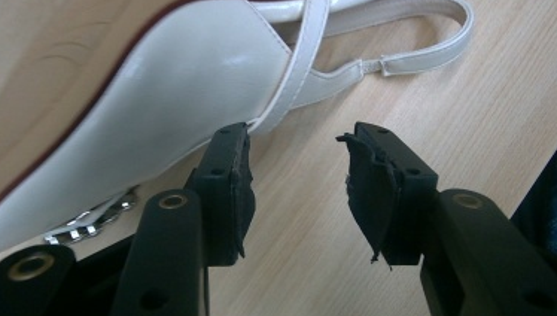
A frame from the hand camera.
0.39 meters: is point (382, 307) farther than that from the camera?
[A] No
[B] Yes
A
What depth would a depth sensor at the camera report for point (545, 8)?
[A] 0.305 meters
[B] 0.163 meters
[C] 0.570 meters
B
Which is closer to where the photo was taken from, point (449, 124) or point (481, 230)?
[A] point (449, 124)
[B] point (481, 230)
B
